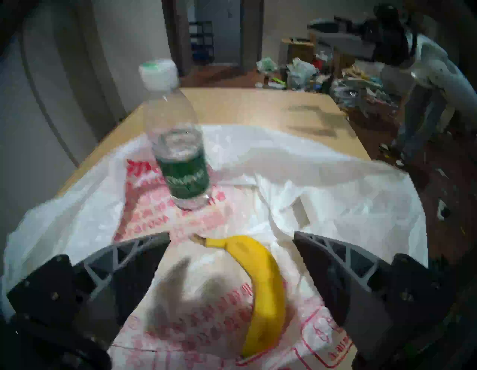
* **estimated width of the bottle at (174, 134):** 0.051 metres
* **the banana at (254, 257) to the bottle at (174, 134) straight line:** 0.150 metres
